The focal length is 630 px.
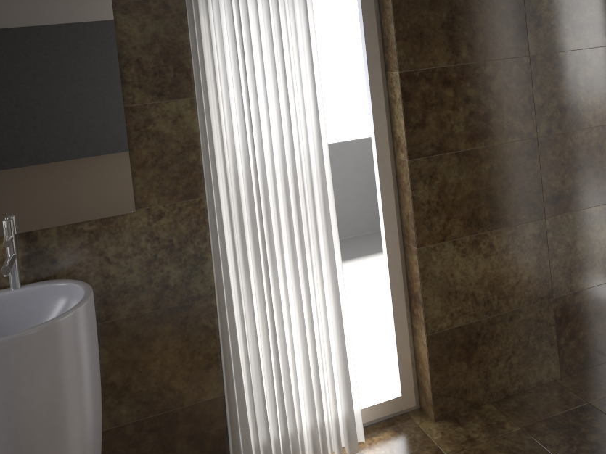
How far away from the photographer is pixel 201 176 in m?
2.27

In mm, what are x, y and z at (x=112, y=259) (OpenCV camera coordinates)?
(-642, 100, 2240)

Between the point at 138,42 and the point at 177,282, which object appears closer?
the point at 138,42

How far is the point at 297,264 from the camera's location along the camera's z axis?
2410 millimetres

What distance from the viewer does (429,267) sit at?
2.65 m

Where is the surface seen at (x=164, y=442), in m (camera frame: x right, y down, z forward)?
(-0.47, 0.72, 2.45)

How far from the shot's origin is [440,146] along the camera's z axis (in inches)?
100

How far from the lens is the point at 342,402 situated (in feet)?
8.48

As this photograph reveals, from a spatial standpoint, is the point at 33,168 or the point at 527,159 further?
the point at 527,159

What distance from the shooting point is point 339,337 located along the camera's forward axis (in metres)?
2.52

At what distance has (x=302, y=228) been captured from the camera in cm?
239

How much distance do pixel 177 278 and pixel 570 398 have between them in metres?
1.71

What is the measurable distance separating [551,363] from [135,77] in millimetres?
2152

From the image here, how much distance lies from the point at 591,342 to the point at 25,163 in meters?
2.48

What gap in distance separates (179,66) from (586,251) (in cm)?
198

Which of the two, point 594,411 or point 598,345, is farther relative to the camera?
point 598,345

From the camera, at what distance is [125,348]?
91.7 inches

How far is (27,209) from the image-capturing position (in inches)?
83.0

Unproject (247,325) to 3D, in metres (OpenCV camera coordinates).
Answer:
(-0.19, 0.33, 2.40)

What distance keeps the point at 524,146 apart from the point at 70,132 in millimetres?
1819

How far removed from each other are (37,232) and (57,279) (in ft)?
0.54

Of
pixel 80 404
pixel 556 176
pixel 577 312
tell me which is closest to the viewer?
pixel 80 404

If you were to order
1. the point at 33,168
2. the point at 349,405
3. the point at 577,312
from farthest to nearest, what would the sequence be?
1. the point at 577,312
2. the point at 349,405
3. the point at 33,168
